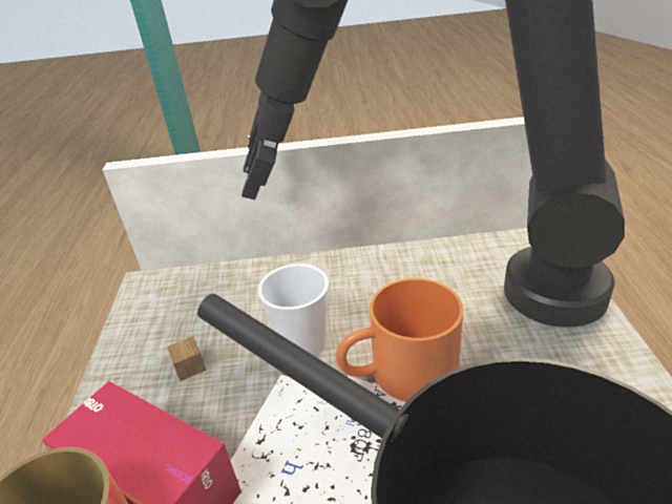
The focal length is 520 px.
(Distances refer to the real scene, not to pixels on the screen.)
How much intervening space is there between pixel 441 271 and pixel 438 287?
0.149 metres

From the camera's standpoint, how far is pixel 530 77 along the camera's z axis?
17.01 inches

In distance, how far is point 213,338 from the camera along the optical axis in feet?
1.874

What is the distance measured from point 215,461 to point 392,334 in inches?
6.62

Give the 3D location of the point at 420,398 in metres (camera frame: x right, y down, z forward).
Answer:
(0.056, 0.097, 0.346)

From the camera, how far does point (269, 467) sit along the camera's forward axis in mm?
437

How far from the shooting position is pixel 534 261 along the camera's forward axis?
0.544m

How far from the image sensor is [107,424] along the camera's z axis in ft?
1.325

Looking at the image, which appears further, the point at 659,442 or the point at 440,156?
the point at 440,156

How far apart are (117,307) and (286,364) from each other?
353 millimetres

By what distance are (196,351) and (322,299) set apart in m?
0.139

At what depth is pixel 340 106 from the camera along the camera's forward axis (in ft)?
9.378

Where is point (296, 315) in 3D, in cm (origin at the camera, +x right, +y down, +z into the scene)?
(-3.7, 5.9, 48.5)

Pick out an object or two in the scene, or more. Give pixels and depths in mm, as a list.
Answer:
- mug [412, 319]: 523 mm
- box [148, 450]: 382 mm
- block [186, 358]: 513 mm
- cup [296, 293]: 547 mm

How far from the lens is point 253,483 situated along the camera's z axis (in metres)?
0.427

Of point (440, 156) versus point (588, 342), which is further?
point (440, 156)

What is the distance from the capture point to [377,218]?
0.747 m

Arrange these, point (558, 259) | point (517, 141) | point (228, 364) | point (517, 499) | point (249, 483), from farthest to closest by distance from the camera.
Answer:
1. point (517, 141)
2. point (228, 364)
3. point (558, 259)
4. point (249, 483)
5. point (517, 499)
